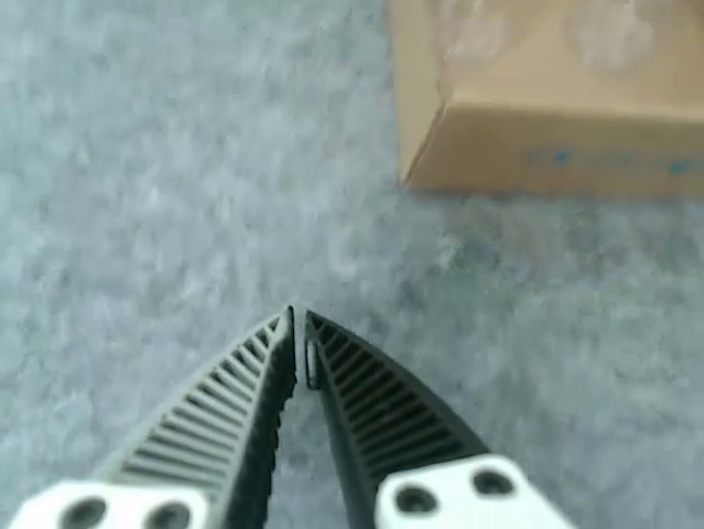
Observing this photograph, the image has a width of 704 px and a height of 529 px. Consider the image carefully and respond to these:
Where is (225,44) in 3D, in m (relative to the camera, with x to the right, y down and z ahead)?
(-0.055, -0.096, 0.218)

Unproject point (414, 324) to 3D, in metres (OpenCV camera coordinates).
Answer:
(0.022, 0.021, 0.173)

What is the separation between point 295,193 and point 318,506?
0.108 metres

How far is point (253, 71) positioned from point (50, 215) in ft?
0.325

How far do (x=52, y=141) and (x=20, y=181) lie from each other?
0.020 meters

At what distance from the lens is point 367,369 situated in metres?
0.109

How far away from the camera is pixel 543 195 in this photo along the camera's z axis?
19.6 centimetres

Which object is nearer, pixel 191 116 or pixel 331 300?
pixel 331 300

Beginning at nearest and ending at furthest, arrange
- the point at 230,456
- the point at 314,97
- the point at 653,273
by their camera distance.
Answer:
1. the point at 230,456
2. the point at 653,273
3. the point at 314,97

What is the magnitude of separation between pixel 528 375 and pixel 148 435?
0.126m

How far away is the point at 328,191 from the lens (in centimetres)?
19.1

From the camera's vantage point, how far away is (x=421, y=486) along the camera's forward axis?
74mm

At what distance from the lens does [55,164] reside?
18.7 centimetres

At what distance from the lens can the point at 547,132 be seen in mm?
151

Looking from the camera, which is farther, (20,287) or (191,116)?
(191,116)

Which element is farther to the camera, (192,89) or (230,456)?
(192,89)

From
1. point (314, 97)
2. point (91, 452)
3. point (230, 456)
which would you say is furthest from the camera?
point (314, 97)

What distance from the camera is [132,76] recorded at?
20.7 cm

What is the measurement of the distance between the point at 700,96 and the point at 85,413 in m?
0.243

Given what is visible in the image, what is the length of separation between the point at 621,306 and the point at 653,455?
0.051 meters

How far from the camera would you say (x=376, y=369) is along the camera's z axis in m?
0.111

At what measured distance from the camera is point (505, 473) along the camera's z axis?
0.076 m

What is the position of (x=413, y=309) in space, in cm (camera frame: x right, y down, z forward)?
(2.2, 1.6, 17.5)
